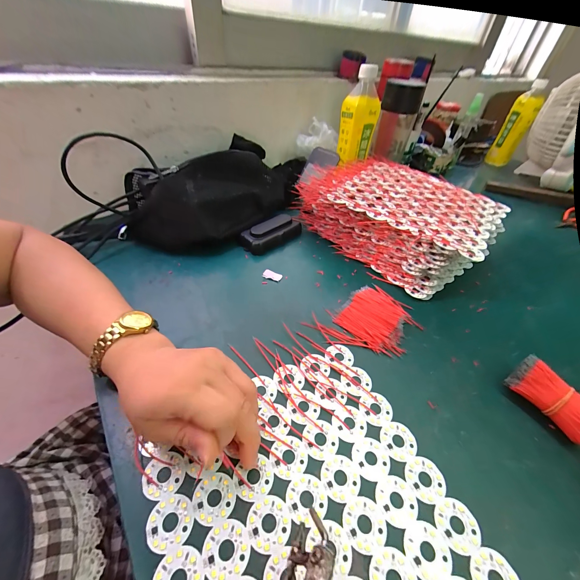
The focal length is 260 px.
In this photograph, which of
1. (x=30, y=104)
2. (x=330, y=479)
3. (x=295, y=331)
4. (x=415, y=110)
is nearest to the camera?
(x=330, y=479)

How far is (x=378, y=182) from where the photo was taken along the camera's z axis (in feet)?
1.421

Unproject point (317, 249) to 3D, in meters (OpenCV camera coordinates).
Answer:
(0.046, -0.067, 0.434)

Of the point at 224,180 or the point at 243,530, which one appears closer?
the point at 243,530

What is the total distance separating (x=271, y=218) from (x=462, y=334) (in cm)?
32.2

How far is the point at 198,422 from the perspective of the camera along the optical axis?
0.178 metres

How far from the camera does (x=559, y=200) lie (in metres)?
0.605

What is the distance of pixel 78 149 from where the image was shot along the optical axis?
1.318 ft

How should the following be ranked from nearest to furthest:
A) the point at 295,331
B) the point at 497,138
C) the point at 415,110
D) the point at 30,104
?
the point at 295,331 < the point at 30,104 < the point at 415,110 < the point at 497,138

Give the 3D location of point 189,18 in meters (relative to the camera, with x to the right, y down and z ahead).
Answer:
(-0.163, -0.442, 0.429)

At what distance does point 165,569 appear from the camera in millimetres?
169

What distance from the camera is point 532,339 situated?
31.8 centimetres

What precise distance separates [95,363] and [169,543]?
0.492 ft

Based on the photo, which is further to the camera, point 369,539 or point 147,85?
point 147,85

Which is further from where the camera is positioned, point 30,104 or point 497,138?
point 497,138

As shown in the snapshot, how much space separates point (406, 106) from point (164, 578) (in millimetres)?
661

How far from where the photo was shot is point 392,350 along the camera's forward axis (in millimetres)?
298

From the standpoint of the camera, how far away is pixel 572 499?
0.209 metres

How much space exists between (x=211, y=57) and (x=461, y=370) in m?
0.669

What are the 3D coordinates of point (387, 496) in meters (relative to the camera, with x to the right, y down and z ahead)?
(0.075, 0.159, 0.203)

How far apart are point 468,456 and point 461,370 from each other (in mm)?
89

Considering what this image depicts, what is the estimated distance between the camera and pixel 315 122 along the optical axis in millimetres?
556

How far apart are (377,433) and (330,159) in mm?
449
